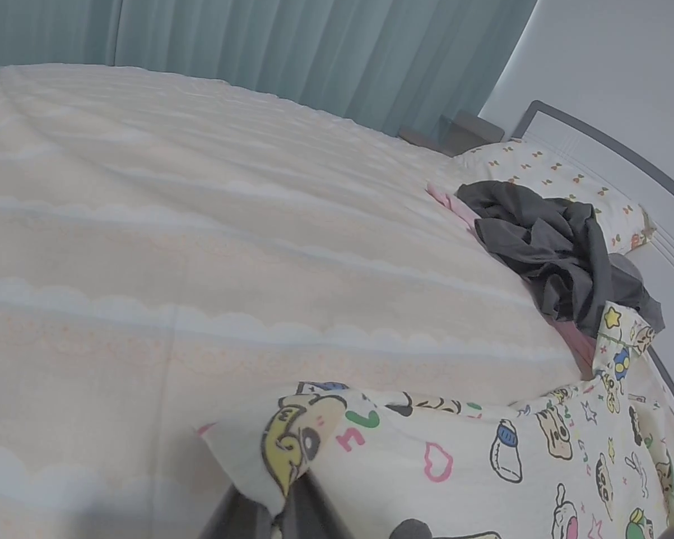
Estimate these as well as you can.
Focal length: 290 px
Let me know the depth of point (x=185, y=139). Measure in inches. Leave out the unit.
11.4
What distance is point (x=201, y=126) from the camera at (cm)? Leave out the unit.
34.8
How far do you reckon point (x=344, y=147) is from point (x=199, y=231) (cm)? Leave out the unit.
44.2
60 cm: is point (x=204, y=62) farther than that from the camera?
yep
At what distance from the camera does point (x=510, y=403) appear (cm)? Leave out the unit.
17.5
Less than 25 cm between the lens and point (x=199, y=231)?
yep
